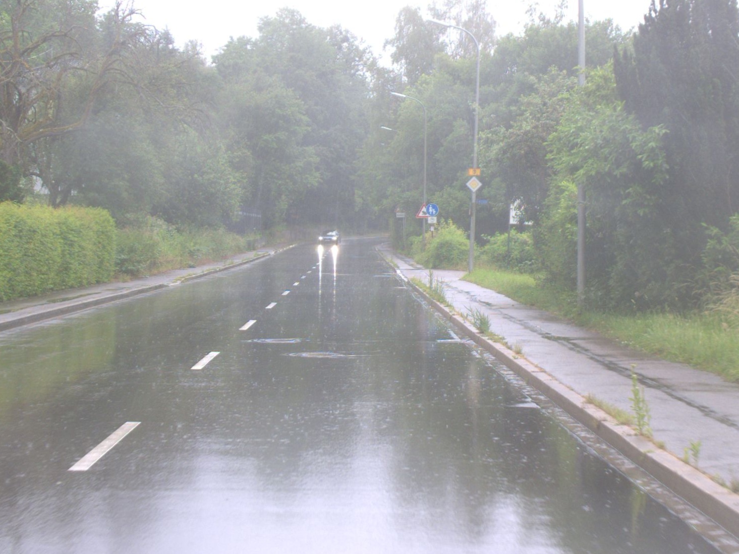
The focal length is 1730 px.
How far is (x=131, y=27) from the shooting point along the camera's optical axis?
6181cm

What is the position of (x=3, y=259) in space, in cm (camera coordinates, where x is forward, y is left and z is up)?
(3483, 739, 35)

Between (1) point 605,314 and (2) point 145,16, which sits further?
(2) point 145,16

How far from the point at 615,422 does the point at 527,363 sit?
6767mm

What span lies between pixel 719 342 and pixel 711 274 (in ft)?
22.1

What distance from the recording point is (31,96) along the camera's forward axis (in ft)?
196

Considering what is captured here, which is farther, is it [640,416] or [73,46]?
[73,46]

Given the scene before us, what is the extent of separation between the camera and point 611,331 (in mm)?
26358

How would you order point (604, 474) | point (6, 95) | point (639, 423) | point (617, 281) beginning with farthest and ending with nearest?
point (6, 95) → point (617, 281) → point (604, 474) → point (639, 423)

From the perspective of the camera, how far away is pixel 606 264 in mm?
30862

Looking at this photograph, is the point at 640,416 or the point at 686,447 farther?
the point at 640,416

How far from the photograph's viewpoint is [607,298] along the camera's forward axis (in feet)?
98.4

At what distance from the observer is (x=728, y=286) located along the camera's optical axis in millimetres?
25750

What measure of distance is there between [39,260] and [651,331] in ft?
60.9

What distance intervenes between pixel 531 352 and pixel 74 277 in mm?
24041

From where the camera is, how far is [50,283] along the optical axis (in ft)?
131

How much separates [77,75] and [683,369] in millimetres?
46504

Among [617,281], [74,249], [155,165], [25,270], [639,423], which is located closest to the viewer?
[639,423]

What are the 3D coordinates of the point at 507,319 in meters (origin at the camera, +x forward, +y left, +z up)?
(27.02, -2.16, -0.66)

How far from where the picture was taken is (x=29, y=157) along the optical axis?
59824mm

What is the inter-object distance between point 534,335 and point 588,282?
1100 cm

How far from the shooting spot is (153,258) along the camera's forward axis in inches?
2299

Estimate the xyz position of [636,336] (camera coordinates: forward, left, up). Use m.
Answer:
(24.45, -3.78, -0.84)
